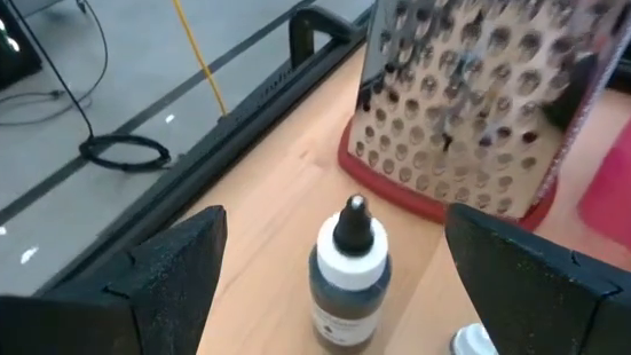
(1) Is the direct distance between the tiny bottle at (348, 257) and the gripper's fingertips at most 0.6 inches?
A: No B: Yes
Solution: A: No
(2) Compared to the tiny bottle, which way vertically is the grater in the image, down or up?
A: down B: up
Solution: B: up
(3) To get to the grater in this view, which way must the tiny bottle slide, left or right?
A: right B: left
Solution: A: right
